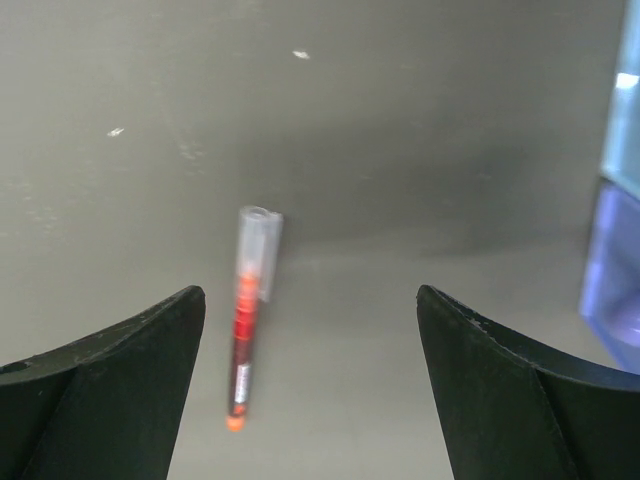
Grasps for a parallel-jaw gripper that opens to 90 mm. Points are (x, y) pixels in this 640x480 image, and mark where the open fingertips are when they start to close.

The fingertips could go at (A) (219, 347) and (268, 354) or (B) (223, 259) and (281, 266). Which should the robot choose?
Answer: A

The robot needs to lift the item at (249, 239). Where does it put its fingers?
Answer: [[206, 350], [281, 344]]

